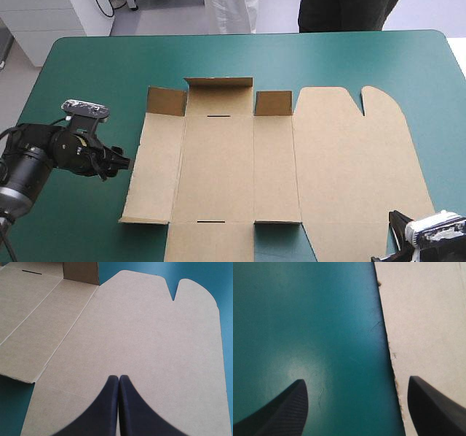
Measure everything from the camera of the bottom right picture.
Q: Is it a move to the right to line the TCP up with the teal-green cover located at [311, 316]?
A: no
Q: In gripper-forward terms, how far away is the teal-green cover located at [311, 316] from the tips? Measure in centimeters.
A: Still 14.4 cm.
